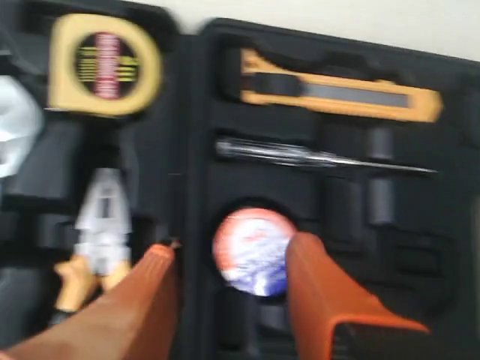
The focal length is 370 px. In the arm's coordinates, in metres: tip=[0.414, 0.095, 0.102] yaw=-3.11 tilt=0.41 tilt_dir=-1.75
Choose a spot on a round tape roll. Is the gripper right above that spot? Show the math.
Round tape roll: at (252, 238)
Going straight down, the gripper lands at: (221, 228)
Offset right in the image ~ 0.017 m
Offset up in the image ~ -0.006 m
Image right, in the arm's axes = (cos(yaw), sin(yaw)) = (cos(-3.11), sin(-3.11)) = (-1.000, -0.032)
Image up, in the arm's axes = (-sin(yaw), cos(yaw)) = (0.032, -1.000)
Move = offset right * image right + offset up * image up = 0.017 * (-1.000, -0.032) + (-0.006) * (0.032, -1.000) = (-0.017, 0.005) m
New position = tip + move = (0.414, 0.095) + (-0.017, 0.005) = (0.397, 0.100) m
Distance to move = sqrt((-0.017)**2 + 0.005**2) = 0.018 m
Lined up (within 0.02 m)? 0.018 < 0.02, so yes
